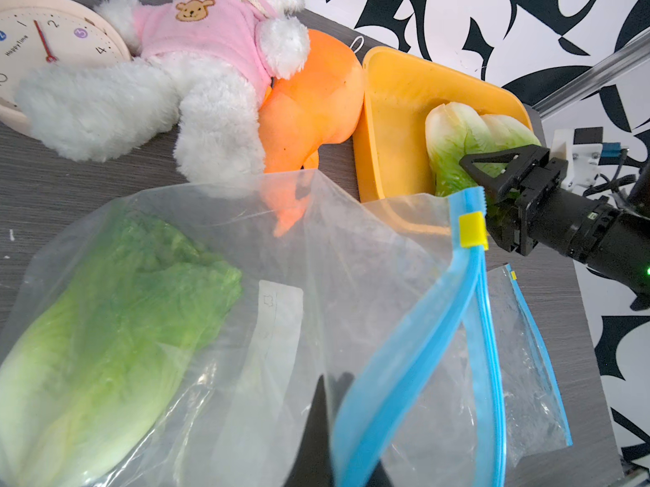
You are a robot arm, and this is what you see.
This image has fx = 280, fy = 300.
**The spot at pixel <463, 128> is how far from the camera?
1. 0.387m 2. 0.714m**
1.

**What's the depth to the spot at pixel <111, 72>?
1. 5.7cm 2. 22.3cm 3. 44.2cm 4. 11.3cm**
2.

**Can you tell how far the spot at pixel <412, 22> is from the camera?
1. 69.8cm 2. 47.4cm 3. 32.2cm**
2.

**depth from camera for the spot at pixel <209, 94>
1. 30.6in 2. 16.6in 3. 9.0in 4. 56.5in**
3.

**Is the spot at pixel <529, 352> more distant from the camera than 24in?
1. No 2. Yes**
1.

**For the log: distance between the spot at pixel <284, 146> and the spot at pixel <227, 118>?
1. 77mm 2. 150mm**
1.

